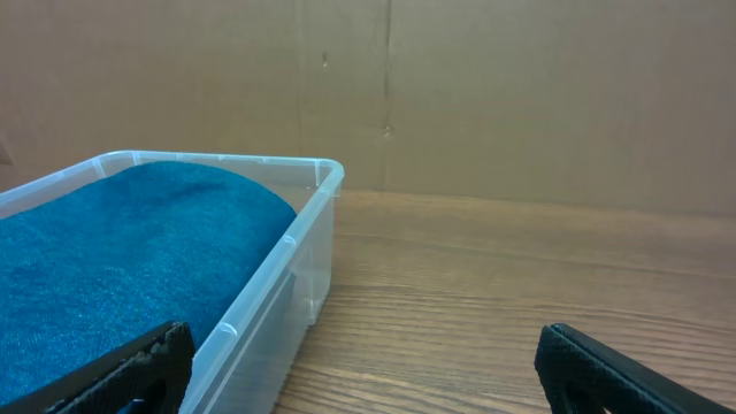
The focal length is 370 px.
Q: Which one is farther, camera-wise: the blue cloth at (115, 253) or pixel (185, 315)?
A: blue cloth at (115, 253)
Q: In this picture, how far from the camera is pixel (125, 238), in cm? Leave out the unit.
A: 24.8
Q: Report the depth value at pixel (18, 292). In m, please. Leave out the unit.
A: 0.198
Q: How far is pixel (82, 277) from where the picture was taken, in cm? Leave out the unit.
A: 20.5
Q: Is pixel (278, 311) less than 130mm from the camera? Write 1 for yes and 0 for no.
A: 0
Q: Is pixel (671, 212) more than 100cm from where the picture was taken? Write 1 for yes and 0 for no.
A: 0
